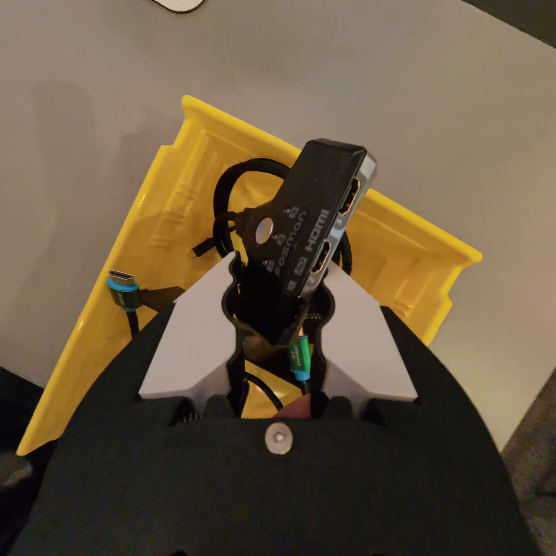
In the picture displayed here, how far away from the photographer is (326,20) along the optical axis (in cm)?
23.5

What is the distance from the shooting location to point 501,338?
0.820ft

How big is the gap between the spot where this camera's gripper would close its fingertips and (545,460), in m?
1.571

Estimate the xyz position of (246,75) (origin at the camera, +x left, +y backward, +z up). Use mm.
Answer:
(32, -243, 211)

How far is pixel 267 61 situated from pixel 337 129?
100 millimetres

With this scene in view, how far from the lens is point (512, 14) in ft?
0.741

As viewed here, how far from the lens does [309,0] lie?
0.234 m

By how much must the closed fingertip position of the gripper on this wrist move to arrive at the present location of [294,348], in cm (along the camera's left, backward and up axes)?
(-1.2, -1.6, -6.5)

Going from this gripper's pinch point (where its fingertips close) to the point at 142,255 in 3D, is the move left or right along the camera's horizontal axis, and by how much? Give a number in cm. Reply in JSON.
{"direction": "left", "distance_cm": 10.3}

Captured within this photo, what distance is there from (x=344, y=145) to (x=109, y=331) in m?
0.213

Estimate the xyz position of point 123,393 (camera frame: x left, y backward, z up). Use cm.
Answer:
(4.1, -6.1, -3.0)

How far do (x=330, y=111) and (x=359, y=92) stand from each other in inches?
1.35

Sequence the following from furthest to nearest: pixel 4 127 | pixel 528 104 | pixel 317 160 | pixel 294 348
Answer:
pixel 4 127 > pixel 528 104 > pixel 294 348 > pixel 317 160

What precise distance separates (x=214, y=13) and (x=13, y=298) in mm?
383

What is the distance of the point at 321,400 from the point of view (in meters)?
0.104

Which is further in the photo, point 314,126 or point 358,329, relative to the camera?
point 314,126

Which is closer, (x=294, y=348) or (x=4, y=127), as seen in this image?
(x=294, y=348)

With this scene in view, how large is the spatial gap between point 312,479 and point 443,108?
326mm

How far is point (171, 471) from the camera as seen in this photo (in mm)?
45

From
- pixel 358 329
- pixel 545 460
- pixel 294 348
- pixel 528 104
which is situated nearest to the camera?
pixel 358 329

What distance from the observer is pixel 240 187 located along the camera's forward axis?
242mm

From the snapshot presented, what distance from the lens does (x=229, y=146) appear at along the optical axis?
0.176 m

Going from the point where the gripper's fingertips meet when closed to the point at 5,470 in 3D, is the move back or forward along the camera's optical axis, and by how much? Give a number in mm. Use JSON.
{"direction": "forward", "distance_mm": 190}

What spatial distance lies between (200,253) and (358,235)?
15.8 cm

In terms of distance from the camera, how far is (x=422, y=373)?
6.7 cm

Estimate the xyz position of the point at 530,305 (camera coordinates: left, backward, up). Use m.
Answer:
(-0.266, -0.246, -0.029)
